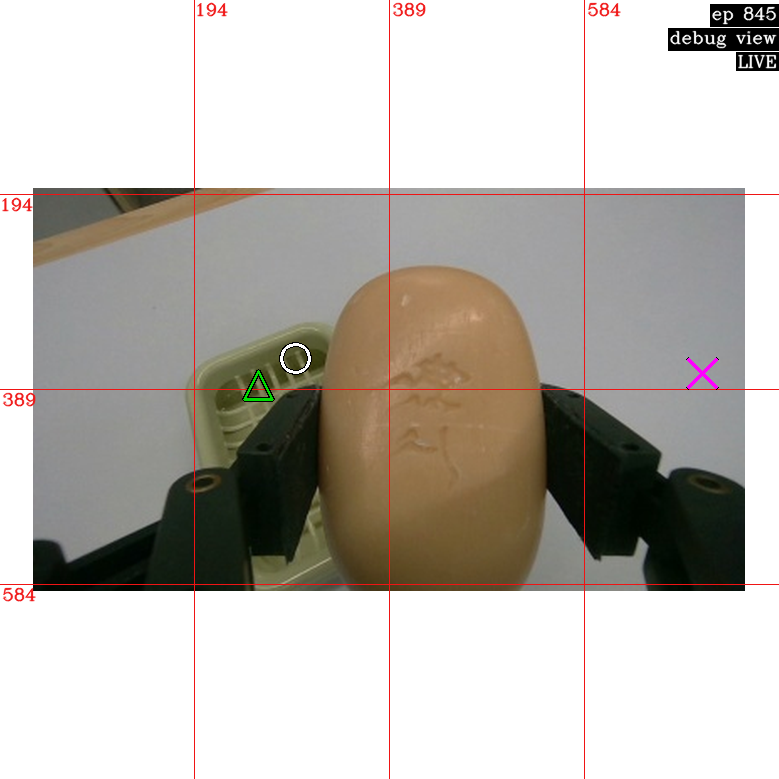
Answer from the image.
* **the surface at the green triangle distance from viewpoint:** 0.20 metres
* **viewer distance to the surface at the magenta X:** 0.21 metres
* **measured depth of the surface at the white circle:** 0.20 metres
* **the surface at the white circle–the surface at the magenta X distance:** 0.24 metres
